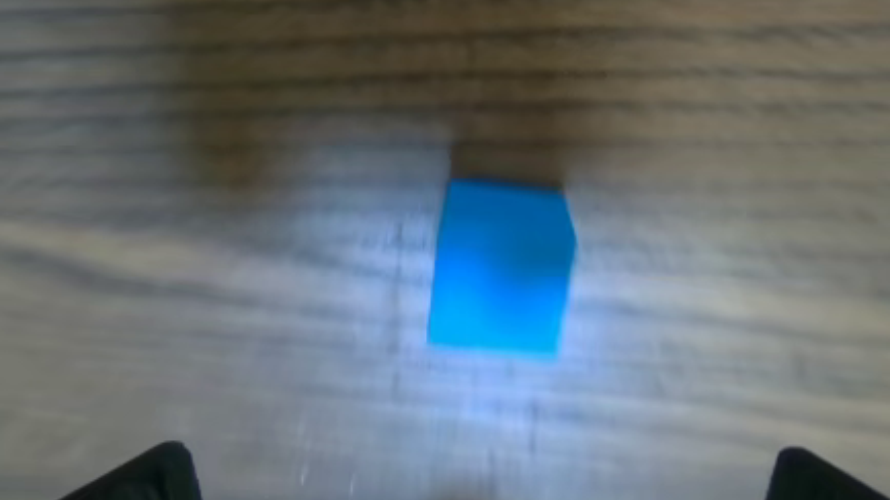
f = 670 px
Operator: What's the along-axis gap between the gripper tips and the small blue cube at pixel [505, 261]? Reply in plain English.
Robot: Along the tool axis, the small blue cube at pixel [505, 261] sits beyond the tool tip by 3.8 cm.
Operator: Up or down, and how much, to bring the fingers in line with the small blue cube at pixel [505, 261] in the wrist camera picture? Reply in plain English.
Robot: For the arm to point straight at the small blue cube at pixel [505, 261], its up/down shift in the gripper's own frame is 1.4 cm up.
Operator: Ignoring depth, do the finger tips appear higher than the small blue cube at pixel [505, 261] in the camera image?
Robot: No.
